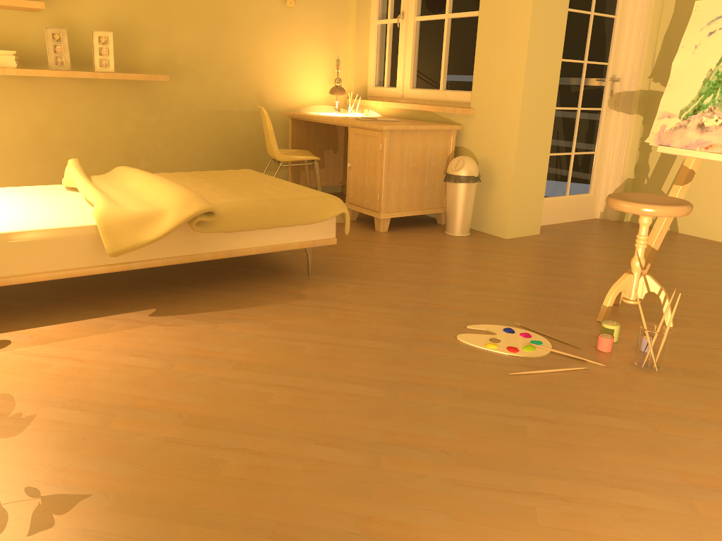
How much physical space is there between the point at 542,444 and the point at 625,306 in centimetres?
145

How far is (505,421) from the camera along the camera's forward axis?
193 centimetres

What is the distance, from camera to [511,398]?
6.81ft

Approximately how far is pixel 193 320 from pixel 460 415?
1.23 m

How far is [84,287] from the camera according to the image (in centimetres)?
295

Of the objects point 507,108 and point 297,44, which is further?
point 297,44

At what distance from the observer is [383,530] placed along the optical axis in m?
1.44

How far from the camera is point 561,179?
4.75 m

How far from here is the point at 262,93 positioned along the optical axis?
202 inches

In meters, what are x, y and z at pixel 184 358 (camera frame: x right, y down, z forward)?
(-0.64, 0.32, 2.26)

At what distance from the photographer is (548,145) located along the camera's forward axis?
4.26 m

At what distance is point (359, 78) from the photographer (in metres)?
5.54

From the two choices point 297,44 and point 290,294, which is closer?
point 290,294

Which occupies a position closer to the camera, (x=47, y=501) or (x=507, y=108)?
(x=47, y=501)

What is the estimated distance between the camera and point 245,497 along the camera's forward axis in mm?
1528

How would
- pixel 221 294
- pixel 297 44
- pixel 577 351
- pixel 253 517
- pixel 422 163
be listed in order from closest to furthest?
pixel 253 517
pixel 577 351
pixel 221 294
pixel 422 163
pixel 297 44

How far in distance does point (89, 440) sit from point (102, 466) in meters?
0.14

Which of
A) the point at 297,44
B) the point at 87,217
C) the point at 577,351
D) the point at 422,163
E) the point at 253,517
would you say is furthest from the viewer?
the point at 297,44

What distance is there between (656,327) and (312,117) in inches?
125

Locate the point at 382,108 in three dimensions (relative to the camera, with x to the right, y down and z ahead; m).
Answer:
(0.18, -1.35, 5.22)

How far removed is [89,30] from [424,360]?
11.5 ft

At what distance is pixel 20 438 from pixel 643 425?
1.83 m

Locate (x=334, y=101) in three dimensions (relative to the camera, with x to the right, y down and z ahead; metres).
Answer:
(-0.23, -1.49, 5.52)
